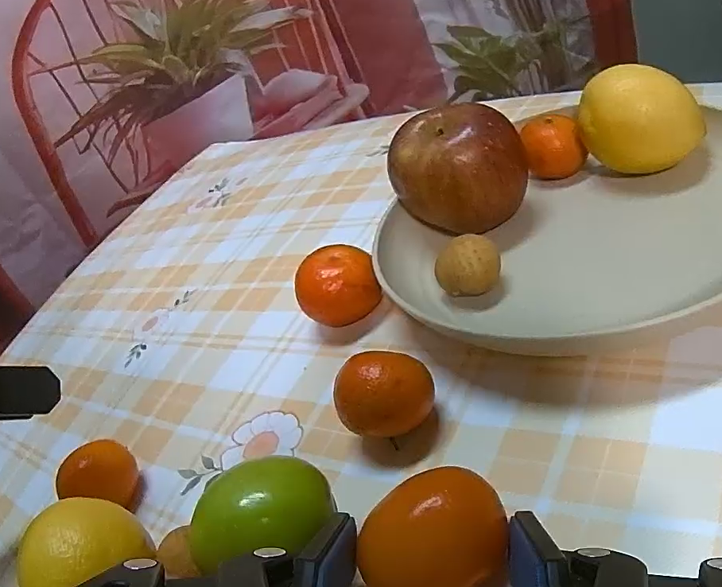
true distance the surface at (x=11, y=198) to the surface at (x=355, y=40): 490 mm
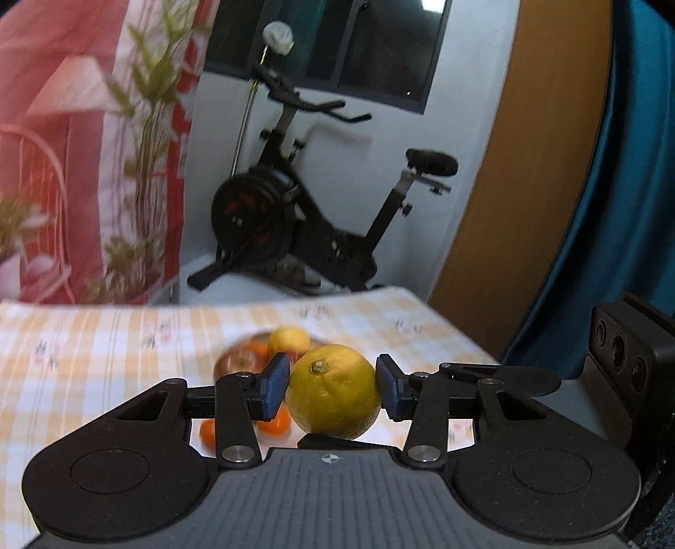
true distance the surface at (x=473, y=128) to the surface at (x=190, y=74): 1161 mm
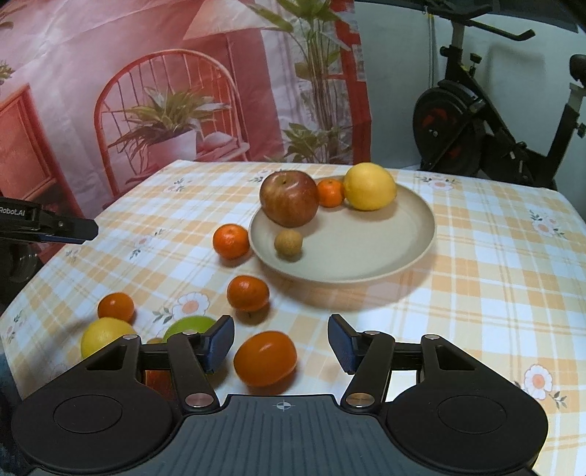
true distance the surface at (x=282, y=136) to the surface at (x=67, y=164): 654 mm
